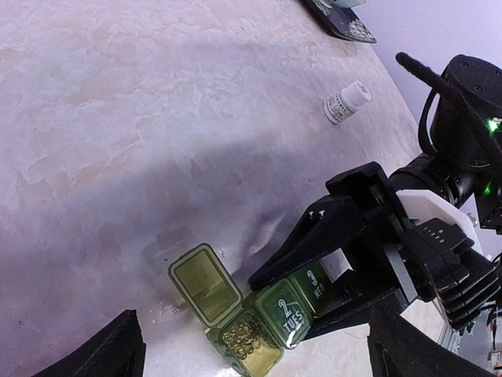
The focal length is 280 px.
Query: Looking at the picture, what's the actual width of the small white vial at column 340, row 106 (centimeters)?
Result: About 2.7 cm, judging by the image.
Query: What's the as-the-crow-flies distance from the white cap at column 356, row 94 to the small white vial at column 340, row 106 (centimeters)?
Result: About 2.2 cm.
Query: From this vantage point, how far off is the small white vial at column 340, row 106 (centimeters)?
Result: Approximately 27.7 cm.
